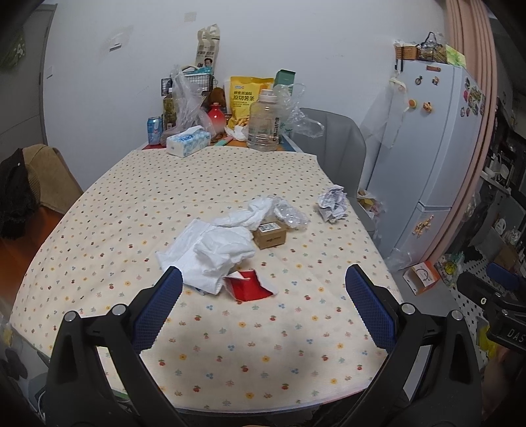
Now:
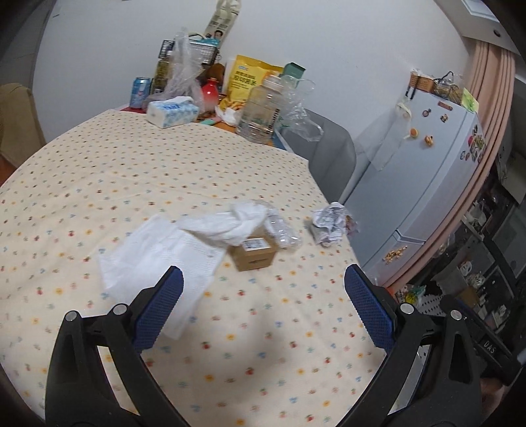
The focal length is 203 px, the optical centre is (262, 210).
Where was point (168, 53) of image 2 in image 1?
[169, 90]
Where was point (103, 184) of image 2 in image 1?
[147, 209]
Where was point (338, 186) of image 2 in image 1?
[355, 172]
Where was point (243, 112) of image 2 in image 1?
[249, 127]
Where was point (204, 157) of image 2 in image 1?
[223, 173]
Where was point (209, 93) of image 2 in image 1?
[215, 116]
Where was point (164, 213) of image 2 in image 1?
[199, 219]
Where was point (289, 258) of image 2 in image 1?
[301, 235]
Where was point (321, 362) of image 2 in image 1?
[333, 311]
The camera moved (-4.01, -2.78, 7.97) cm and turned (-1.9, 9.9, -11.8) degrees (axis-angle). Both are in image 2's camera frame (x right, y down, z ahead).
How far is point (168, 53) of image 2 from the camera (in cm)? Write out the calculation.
Same point in image 1: (169, 90)
Lens distortion: too large to triangulate
Depth ≈ 57.1 cm
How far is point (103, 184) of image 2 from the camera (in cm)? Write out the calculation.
Same point in image 1: (147, 209)
Lens distortion: too large to triangulate
Depth ≈ 23.5 cm
